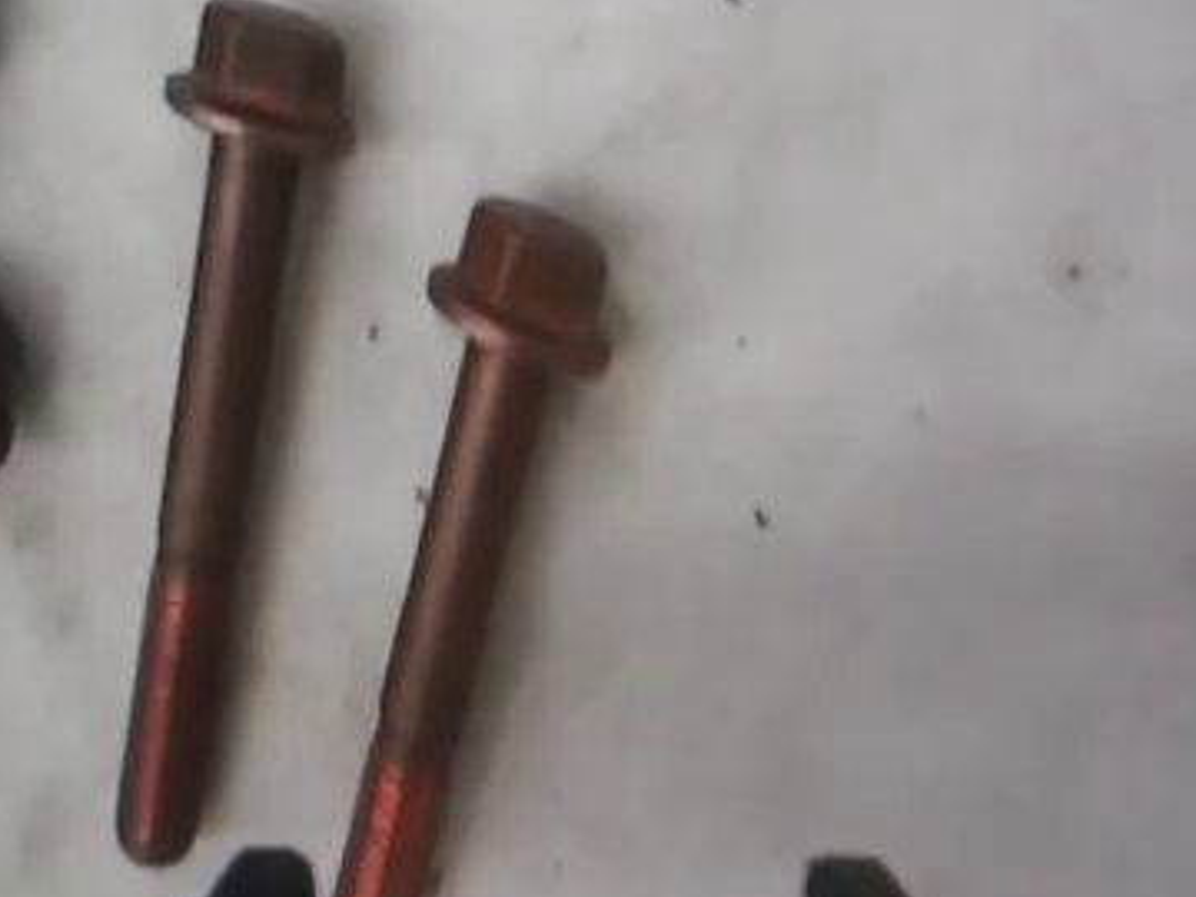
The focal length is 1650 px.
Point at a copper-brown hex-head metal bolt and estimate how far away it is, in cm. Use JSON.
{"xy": [260, 84], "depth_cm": 15.2}
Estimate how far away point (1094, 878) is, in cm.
16.4
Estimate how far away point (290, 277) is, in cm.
16.4
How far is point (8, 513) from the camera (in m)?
0.175
